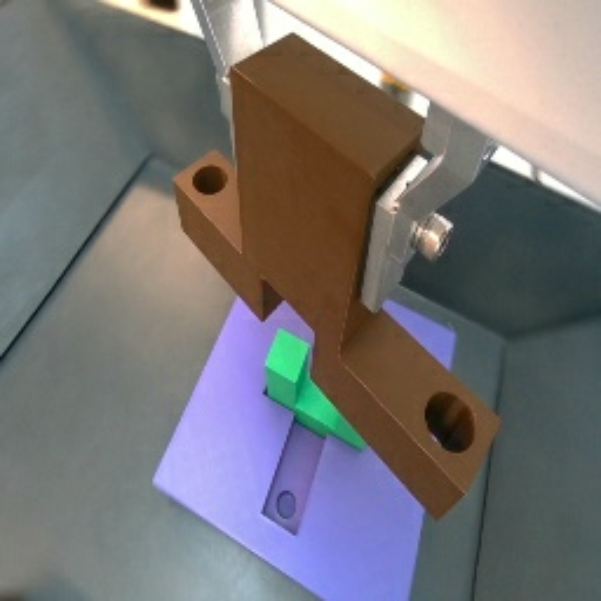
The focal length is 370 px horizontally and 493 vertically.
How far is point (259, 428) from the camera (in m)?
0.348
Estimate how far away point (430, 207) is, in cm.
10.4
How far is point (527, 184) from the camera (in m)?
0.354
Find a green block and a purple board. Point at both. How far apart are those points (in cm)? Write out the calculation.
Green block: at (287, 362), depth ~ 31.7 cm
Purple board: at (358, 536), depth ~ 31.4 cm
Difference across the image ~ 12.8 cm
Depth difference = 31.7 - 31.4 = 0.3 cm
Total distance = sqrt(difference across the image**2 + depth difference**2) = sqrt(12.8**2 + 0.3**2) = 12.8 cm
